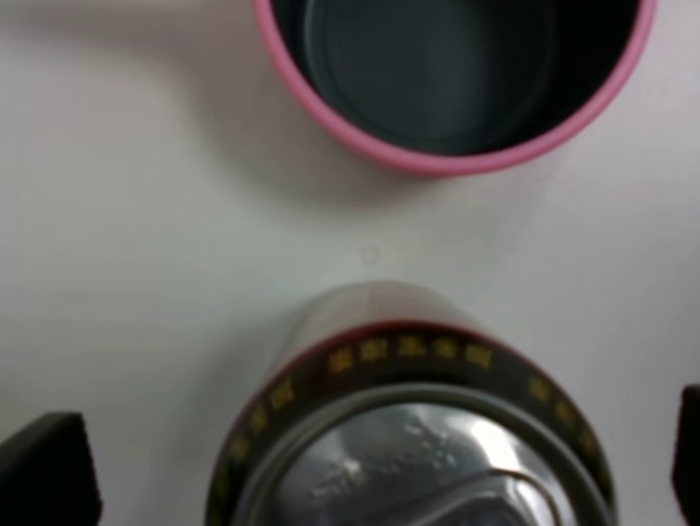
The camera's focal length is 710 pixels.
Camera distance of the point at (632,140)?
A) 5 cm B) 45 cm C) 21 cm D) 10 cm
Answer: C
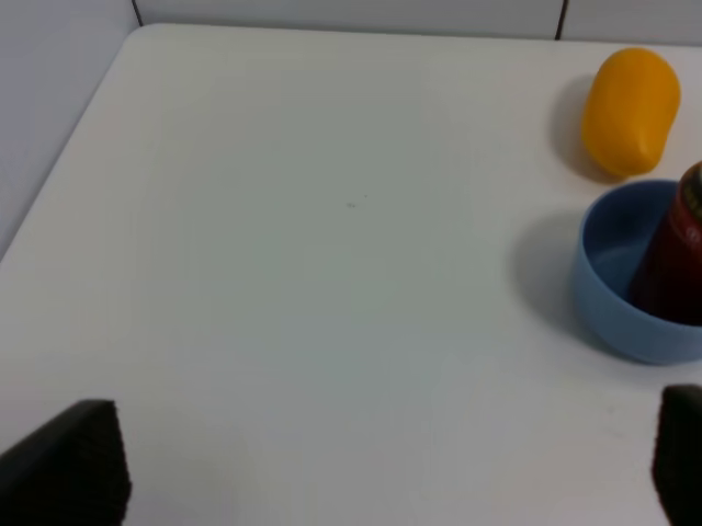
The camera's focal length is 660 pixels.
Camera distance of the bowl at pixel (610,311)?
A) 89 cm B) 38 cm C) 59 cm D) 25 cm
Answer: B
